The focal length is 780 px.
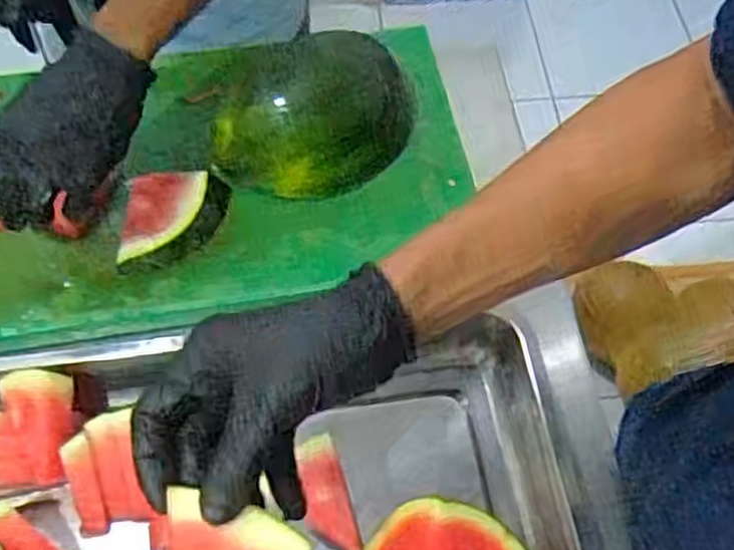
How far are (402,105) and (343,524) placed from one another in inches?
14.37

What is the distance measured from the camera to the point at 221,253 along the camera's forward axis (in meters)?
0.649

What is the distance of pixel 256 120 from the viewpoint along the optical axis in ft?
2.100

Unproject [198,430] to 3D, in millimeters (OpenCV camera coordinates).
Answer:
(-81, 75, 377)

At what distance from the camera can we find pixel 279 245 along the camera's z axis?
653 millimetres

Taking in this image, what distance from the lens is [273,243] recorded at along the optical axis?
0.652 meters

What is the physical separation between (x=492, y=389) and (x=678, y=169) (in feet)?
0.792

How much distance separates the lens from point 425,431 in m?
0.596

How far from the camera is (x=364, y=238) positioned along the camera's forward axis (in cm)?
65.2

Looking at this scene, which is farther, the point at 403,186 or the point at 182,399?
the point at 403,186

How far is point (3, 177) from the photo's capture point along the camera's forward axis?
0.537 meters

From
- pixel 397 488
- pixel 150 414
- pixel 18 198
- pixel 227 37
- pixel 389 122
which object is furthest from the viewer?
pixel 227 37

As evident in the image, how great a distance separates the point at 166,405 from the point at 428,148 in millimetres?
409

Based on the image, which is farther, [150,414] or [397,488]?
[397,488]

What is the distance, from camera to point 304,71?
0.643m

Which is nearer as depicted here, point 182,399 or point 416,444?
point 182,399

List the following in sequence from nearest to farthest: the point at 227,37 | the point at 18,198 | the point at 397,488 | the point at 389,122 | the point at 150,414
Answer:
the point at 150,414 < the point at 18,198 < the point at 397,488 < the point at 389,122 < the point at 227,37

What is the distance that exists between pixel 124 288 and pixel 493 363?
301 millimetres

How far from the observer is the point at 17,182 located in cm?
52.8

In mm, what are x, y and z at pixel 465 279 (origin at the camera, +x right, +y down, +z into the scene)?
(50, 2, 401)

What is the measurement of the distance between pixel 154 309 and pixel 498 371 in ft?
0.901

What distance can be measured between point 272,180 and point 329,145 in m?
0.057

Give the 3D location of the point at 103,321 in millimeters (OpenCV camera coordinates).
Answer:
(-209, 37, 622)
